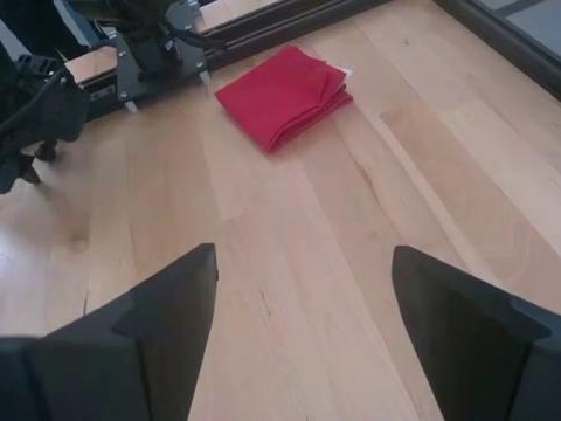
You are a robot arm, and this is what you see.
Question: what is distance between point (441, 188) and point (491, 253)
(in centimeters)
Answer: 6.7 cm

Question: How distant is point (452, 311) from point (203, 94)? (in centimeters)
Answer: 46.5 cm

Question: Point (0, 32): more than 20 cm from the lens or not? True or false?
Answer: True

